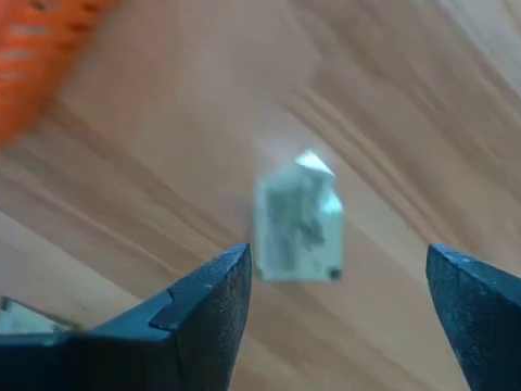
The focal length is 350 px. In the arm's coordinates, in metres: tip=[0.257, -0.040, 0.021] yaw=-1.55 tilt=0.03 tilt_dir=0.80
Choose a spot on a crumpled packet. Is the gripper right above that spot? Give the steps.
Crumpled packet: pixel (300, 222)
Going straight down, the gripper lands at: (339, 214)
Offset right in the picture: about -0.016 m
Offset up in the picture: about -0.003 m
Picture right, in the arm's axes = (cos(yaw), sin(yaw)) = (cos(-1.55), sin(-1.55)) = (0.021, -1.000)
Picture up, in the arm's axes = (-sin(yaw), cos(yaw)) = (1.000, 0.021)
Move = offset right * picture right + offset up * picture up = -0.016 * (0.021, -1.000) + (-0.003) * (1.000, 0.021) = (-0.003, 0.016) m
Target = tip + move = (0.257, -0.040) + (-0.003, 0.016) = (0.254, -0.024) m
Distance to move = sqrt((-0.003)^2 + 0.016^2) = 0.016 m
Lined up (within 0.02 m)? 0.016 < 0.02, so yes
